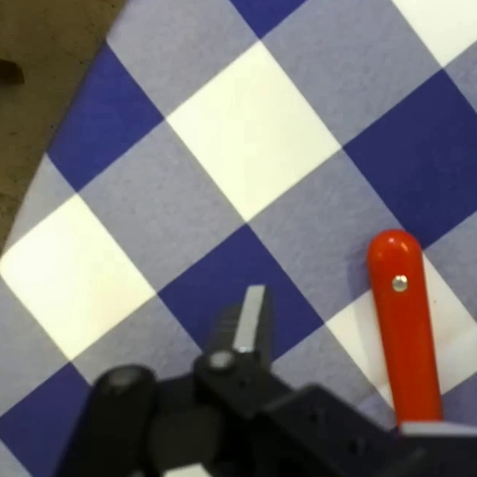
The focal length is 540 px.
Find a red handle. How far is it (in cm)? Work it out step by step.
Position in the image: (395, 257)
Edge pixels: (379, 329), (430, 322)
Apparent size = √((430 − 379)² + (329 − 322)²) = 51 px
Physical size ≈ 1.6 cm
Depth = focal length × physical size / apparent size = 540 × 1.6 / 51 = 16.9 cm
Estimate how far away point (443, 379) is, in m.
0.181
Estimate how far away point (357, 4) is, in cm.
17.0
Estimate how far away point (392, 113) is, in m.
0.173
